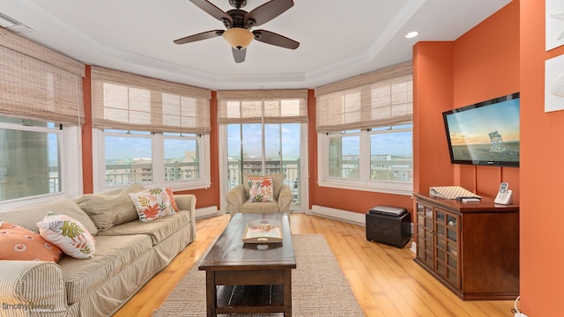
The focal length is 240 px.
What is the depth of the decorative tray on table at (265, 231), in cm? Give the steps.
Edges: (242, 238), (283, 238)
Actual size ≈ 36.9 cm
Size in the image = 283 - 242 = 41 px
Depth = focal length · actual size / size in the image = 240 · 36.9 / 41 = 216.0 cm
